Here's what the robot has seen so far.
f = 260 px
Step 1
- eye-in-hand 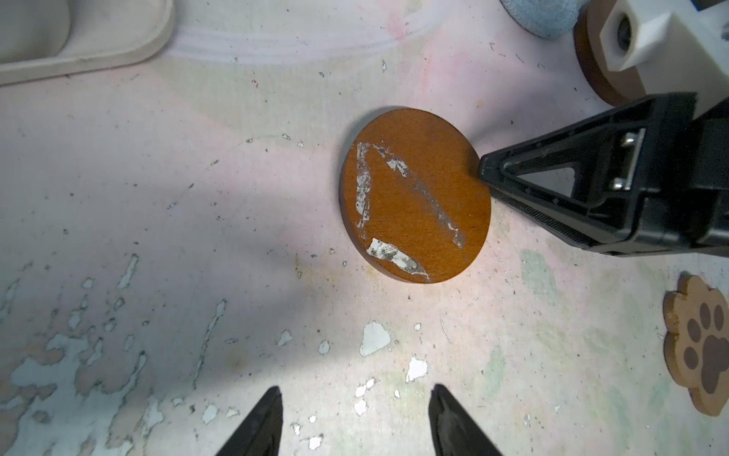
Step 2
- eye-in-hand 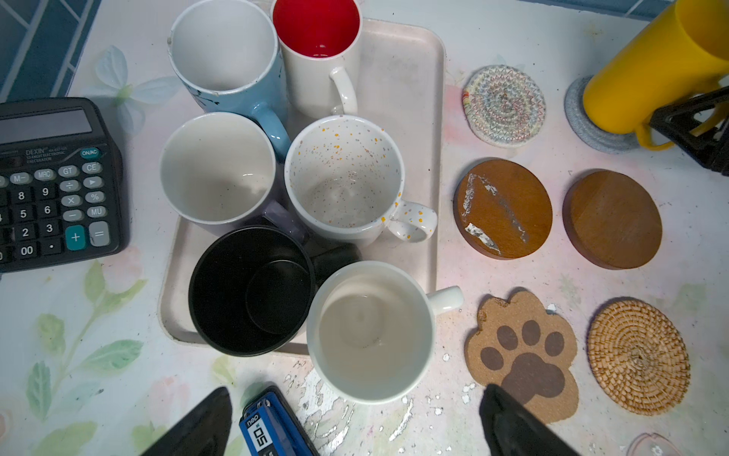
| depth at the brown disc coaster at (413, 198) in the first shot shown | 0.165 meters |
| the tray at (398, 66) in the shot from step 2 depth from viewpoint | 0.328 meters |
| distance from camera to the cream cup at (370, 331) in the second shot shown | 0.252 meters |
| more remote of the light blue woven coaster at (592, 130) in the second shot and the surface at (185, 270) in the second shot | the light blue woven coaster at (592, 130) in the second shot |
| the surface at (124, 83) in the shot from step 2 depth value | 0.302 meters |
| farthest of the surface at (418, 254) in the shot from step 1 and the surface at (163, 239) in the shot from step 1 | the surface at (418, 254) in the shot from step 1 |
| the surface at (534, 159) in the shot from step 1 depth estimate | 0.159 meters |
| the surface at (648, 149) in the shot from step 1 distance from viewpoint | 0.110 meters |
